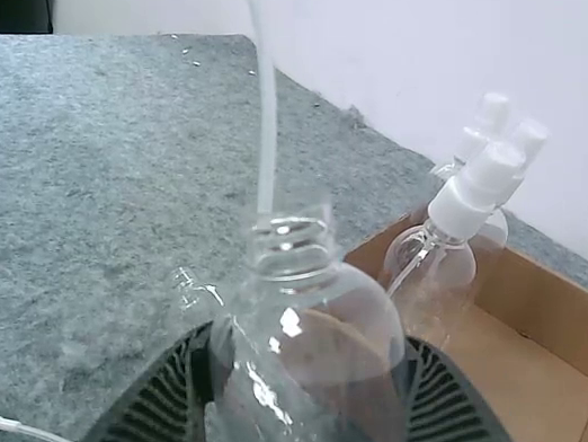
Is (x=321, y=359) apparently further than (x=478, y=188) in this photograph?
No

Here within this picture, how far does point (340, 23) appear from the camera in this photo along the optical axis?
0.627 meters

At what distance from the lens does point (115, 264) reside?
30.8 cm

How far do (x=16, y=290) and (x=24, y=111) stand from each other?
0.689 ft

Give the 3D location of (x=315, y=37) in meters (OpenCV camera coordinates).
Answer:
(0.029, -0.235, 0.663)

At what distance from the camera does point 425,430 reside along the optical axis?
9.1 centimetres

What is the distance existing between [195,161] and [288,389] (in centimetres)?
33.4

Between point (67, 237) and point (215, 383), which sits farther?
point (67, 237)

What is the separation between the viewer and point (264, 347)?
0.353 feet

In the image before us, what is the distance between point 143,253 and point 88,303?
0.050 meters

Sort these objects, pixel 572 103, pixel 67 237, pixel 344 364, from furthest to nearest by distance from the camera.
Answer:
pixel 572 103 > pixel 67 237 > pixel 344 364

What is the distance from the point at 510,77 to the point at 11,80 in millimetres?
463

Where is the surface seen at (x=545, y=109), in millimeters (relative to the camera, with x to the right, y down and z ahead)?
(245, -108, 488)

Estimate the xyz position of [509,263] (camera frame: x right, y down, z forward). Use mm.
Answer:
(151, 30, 348)

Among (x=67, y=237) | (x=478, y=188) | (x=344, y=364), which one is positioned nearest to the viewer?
(x=344, y=364)

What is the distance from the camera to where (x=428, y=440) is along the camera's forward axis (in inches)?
3.46

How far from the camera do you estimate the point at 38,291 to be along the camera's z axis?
281 millimetres

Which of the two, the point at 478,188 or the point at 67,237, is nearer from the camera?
the point at 478,188

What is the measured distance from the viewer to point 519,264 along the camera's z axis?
1.132 feet

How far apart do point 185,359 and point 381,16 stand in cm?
55.7

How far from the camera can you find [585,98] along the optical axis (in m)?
0.461

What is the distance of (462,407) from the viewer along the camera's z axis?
0.092m

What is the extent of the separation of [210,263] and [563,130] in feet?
1.210
